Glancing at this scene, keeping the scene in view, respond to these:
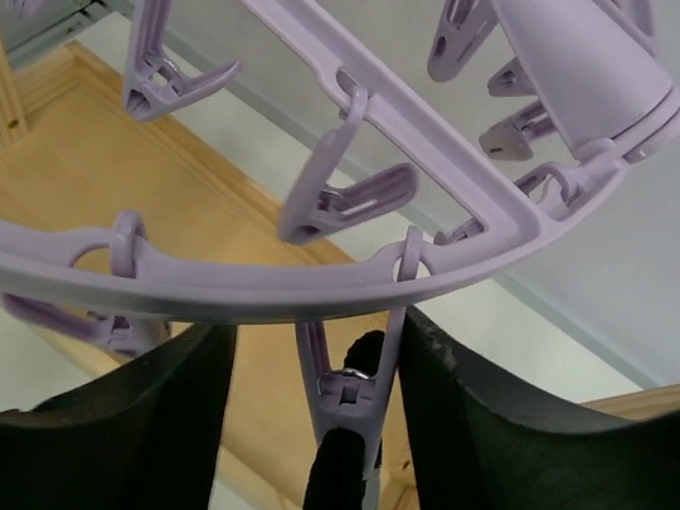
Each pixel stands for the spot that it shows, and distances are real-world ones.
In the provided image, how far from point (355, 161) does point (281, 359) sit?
28.3 cm

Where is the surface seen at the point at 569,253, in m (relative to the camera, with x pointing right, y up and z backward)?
(0.271, 0.002, -0.588)

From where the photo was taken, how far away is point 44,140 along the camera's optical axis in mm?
498

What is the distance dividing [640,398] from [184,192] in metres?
0.446

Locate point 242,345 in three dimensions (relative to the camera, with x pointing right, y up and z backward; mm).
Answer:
(-96, -89, -485)

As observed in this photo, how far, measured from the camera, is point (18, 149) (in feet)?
1.589

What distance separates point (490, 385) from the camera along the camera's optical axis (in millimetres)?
87

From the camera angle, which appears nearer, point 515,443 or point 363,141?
point 515,443

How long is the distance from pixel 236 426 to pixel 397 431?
16.4 cm

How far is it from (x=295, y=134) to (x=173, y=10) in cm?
21.5

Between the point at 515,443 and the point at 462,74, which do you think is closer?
the point at 515,443

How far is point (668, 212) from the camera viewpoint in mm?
493

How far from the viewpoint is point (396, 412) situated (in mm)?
514

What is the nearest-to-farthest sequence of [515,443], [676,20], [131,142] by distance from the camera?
[515,443] < [676,20] < [131,142]

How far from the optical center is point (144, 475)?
73 mm

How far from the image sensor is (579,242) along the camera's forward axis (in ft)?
1.872

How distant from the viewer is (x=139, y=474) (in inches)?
2.79

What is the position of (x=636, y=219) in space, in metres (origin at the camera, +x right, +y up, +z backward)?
(0.308, 0.037, -0.515)

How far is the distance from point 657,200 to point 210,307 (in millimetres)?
526

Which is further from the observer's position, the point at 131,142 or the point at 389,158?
the point at 389,158

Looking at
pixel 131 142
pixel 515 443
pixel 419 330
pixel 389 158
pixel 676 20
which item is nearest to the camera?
pixel 515 443

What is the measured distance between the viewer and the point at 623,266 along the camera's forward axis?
0.565 metres

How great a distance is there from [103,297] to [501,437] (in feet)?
0.218
